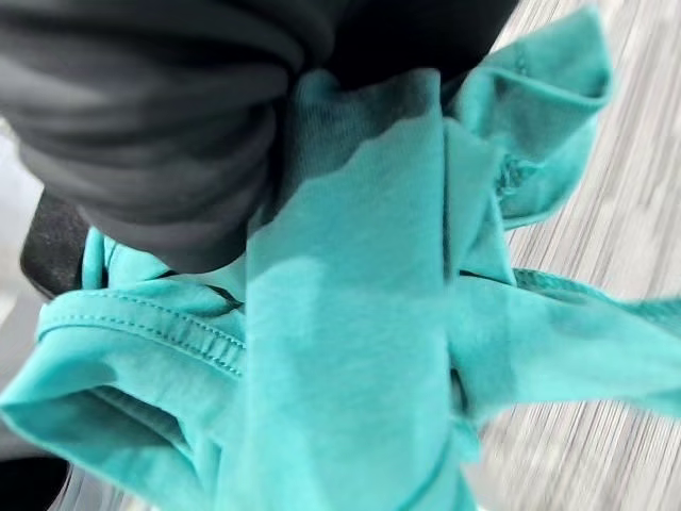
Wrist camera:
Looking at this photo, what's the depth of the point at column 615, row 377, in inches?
3.1 in
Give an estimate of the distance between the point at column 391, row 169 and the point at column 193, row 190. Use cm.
4.0 cm
